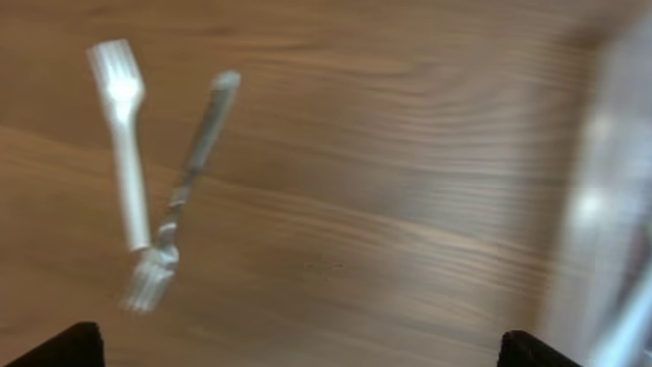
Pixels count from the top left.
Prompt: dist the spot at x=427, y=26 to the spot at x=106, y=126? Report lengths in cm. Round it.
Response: 28 cm.

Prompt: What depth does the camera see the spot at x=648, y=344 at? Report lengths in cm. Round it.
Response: 37 cm.

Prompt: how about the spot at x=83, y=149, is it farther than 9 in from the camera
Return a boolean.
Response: True

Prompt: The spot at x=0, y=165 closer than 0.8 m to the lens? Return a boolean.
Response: True

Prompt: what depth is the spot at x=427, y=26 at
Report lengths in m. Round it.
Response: 0.39 m.

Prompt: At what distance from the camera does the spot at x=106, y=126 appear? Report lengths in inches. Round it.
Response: 16 in.

